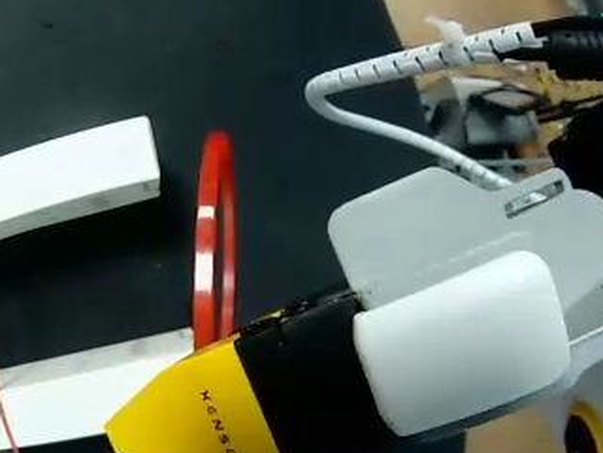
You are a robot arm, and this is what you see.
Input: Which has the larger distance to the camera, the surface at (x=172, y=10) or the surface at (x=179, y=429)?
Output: surface at (x=172, y=10)
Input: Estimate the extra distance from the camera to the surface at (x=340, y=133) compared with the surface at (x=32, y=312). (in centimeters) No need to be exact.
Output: 15
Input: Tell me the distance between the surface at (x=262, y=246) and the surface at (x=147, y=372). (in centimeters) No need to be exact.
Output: 21
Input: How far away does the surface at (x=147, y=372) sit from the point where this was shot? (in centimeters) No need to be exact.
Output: 31
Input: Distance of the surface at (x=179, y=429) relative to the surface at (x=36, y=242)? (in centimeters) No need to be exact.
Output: 42
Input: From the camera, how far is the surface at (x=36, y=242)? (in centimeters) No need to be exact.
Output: 38
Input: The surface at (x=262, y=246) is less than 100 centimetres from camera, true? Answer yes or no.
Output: Yes.
